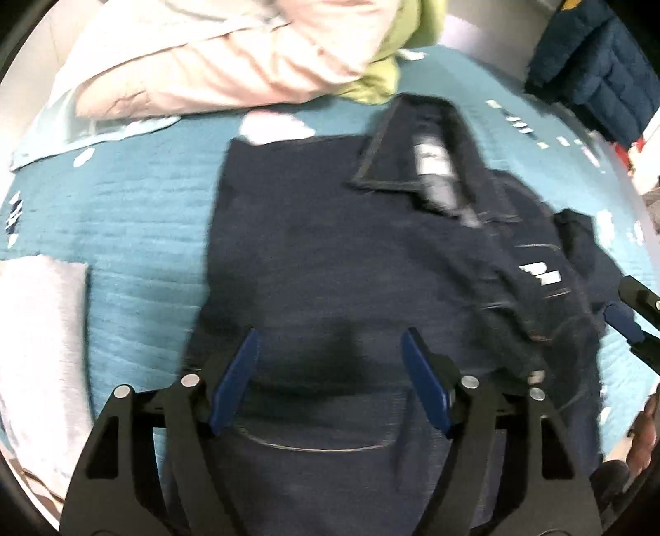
depth at the dark denim jacket @ (330, 256) (mm) = 189
the teal bed @ (136, 223) depth from viewpoint (mm) = 192
relative depth the spot at pixel (388, 76) wrt the spot at pixel (479, 301) (mm) = 105
the spot at pixel (414, 321) camera distance (mm) = 178
closest between the spot at pixel (402, 181) and the spot at pixel (209, 240) = spot at pixel (209, 240)
depth of the spot at pixel (378, 329) (mm) = 172
depth at the spot at pixel (427, 167) (mm) = 249
